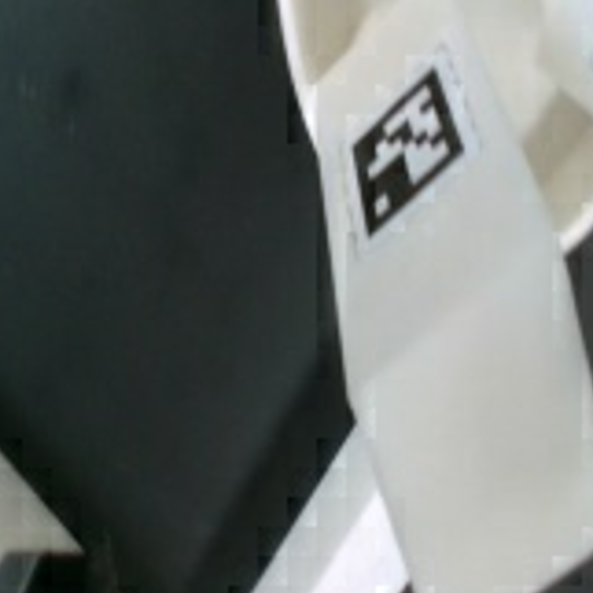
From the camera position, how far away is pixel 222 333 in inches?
7.76

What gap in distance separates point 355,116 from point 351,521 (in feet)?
0.262

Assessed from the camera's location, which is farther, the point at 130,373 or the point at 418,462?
the point at 130,373

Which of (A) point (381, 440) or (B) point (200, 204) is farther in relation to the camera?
(B) point (200, 204)

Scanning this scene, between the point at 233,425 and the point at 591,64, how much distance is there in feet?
0.428

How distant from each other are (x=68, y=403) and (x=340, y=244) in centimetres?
13.3

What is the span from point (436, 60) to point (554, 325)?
44 millimetres

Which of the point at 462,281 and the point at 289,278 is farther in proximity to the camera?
the point at 289,278

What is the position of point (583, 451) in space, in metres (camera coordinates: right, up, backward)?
(0.046, -0.014, -0.092)

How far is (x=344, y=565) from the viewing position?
0.178 metres

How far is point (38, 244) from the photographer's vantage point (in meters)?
0.193

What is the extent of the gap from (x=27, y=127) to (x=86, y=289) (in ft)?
0.110

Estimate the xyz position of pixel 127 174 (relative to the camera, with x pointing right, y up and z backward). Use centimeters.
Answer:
(-5.3, 2.2, -18.5)

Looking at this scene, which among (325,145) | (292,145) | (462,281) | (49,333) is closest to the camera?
(462,281)

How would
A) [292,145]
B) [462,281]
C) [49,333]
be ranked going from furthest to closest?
[49,333], [292,145], [462,281]

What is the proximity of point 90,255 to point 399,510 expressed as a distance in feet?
0.430

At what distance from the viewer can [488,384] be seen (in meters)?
0.090

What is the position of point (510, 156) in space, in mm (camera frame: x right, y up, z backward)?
(36, 13, -95)

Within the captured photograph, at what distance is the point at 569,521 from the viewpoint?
9.6cm

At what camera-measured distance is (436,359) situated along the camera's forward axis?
90 mm

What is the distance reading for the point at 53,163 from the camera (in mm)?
186

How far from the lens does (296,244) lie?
0.188 m

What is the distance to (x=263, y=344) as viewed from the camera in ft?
0.647
